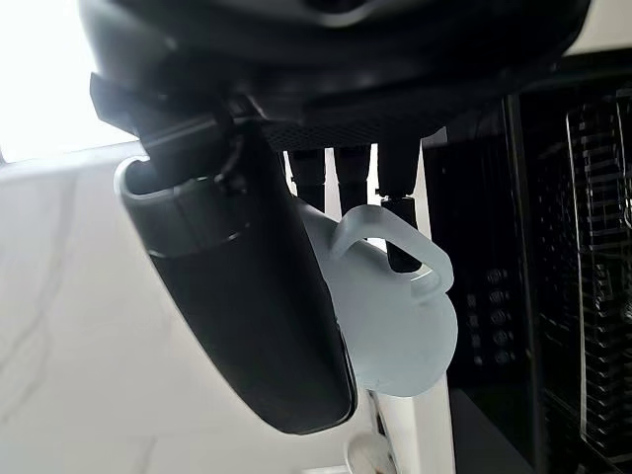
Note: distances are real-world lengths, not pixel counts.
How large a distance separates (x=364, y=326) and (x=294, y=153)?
7.9cm

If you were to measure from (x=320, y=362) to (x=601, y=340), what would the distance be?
0.418 m

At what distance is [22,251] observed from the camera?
57.9 cm

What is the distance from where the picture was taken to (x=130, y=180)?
0.062 metres

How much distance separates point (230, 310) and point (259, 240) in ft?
0.058

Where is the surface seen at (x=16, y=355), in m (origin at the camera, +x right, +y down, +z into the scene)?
(-0.616, 0.228, 0.608)

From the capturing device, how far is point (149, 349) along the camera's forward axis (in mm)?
610

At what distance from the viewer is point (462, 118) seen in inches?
12.04

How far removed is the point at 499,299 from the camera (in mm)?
323

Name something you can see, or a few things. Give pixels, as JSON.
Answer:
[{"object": "mug", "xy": [395, 297]}]

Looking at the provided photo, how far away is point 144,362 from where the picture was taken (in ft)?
2.017

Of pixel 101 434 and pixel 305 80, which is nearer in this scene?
pixel 305 80

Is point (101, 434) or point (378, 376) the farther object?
point (101, 434)

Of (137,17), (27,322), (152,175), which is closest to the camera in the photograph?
(137,17)

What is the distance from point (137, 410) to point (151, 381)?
7.4cm

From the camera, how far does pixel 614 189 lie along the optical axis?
0.327 m

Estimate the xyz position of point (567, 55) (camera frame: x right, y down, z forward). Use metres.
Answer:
(0.265, -0.197, 0.304)

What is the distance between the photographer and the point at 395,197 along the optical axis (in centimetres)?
12.6
